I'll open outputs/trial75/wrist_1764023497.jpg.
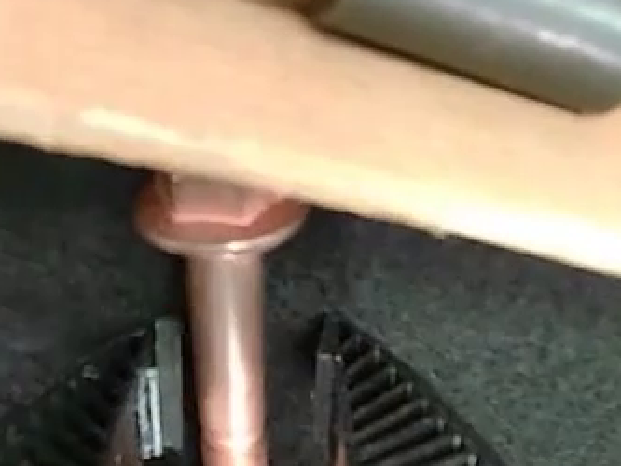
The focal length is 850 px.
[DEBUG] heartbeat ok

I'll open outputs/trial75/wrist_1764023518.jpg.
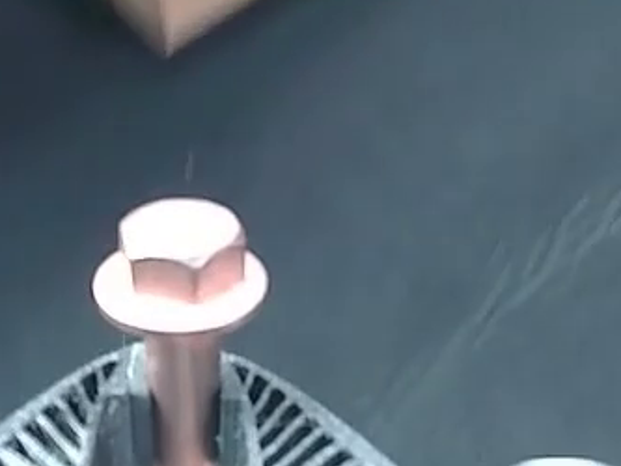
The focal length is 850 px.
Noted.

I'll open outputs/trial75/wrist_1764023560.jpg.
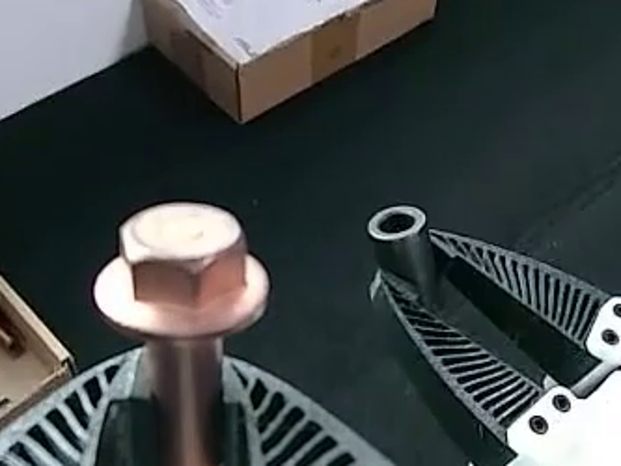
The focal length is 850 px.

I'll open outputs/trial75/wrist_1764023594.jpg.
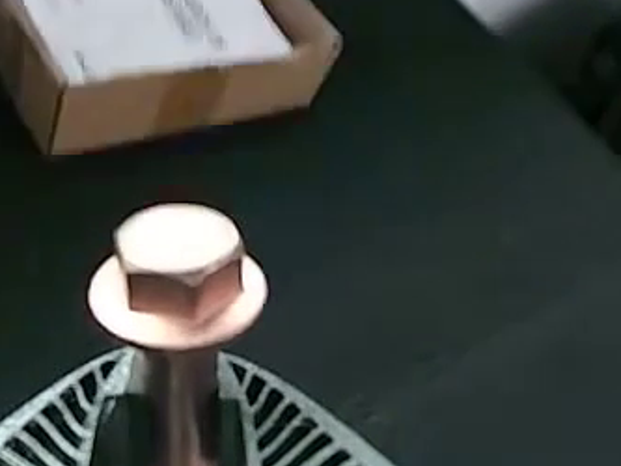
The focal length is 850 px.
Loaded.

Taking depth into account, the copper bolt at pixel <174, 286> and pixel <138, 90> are 0.36 metres apart.
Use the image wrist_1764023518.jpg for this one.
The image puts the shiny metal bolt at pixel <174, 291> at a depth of 0.11 metres.
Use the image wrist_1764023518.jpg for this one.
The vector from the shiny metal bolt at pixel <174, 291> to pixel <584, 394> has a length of 0.27 metres.
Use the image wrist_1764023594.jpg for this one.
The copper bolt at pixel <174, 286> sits 0.10 metres from the camera.
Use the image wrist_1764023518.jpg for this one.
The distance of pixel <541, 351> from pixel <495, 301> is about 0.03 metres.
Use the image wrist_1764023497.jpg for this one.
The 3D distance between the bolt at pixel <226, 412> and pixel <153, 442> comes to 0.01 metres.
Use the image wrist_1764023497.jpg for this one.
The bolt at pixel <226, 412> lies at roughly 0.12 metres from the camera.
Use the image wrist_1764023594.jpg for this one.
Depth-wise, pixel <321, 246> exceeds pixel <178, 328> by 0.38 metres.
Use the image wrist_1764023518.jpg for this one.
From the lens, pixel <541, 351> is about 0.34 metres away.
